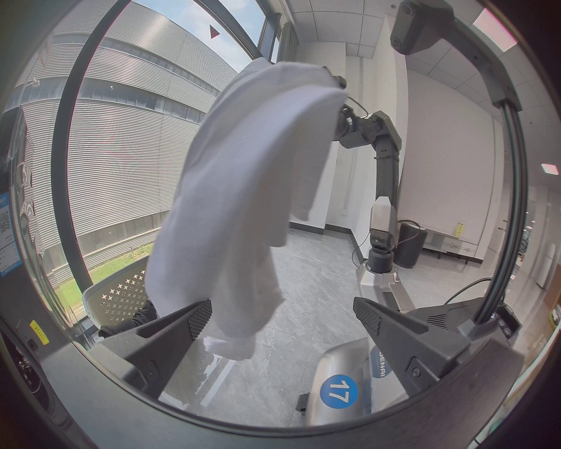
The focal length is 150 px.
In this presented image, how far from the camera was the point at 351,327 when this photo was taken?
700 mm

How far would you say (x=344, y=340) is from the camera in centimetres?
62.0

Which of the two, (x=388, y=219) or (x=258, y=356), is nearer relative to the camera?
(x=388, y=219)

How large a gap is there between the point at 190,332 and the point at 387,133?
507 mm

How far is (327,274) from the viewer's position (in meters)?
1.19

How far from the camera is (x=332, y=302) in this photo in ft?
2.92

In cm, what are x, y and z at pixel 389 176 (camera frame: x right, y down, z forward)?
(30.4, -13.2, 35.7)

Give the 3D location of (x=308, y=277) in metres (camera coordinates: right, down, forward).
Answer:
(0.225, 0.407, 1.118)

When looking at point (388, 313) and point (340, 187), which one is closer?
point (388, 313)

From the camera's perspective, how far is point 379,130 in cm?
31.6

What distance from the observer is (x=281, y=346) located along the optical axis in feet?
1.90

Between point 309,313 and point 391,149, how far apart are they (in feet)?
2.80

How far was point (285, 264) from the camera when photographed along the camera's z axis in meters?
1.24

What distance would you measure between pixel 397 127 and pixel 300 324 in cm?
164.0

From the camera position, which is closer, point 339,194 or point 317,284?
point 317,284

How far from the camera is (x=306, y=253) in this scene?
1.48 meters

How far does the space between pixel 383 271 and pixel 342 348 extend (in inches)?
11.30

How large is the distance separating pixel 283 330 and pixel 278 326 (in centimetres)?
3.3

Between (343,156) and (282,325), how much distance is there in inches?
81.97

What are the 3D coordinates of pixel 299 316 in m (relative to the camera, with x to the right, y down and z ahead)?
(0.113, 0.508, 0.762)

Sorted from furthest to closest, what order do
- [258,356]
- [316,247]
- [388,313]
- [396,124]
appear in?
[316,247] > [396,124] > [258,356] > [388,313]

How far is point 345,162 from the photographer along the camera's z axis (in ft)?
6.38

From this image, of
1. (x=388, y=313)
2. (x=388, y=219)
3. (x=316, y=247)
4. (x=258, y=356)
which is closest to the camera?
(x=388, y=313)
